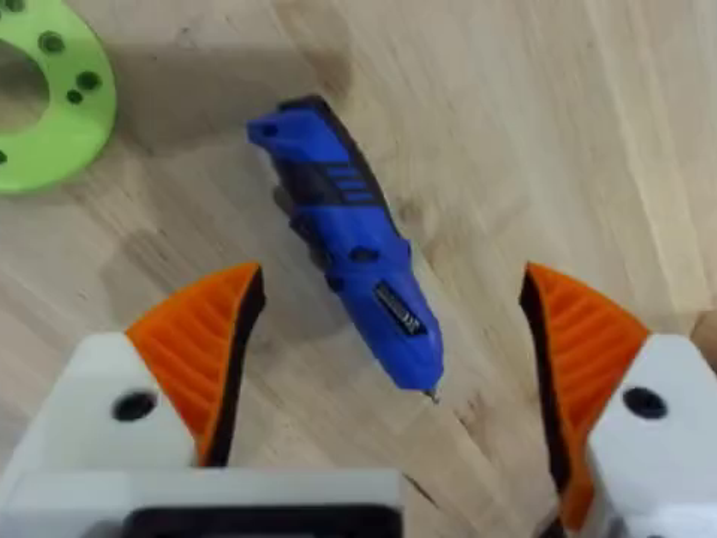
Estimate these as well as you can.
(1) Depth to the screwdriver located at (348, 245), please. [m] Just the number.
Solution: 0.265
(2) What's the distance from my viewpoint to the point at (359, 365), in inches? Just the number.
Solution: 15.2
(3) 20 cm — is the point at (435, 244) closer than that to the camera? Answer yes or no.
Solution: No.
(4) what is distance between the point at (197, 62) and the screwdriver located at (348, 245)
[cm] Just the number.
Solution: 11.8
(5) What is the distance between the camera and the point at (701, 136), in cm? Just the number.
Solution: 46.0
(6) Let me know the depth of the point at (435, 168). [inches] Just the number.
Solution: 14.0
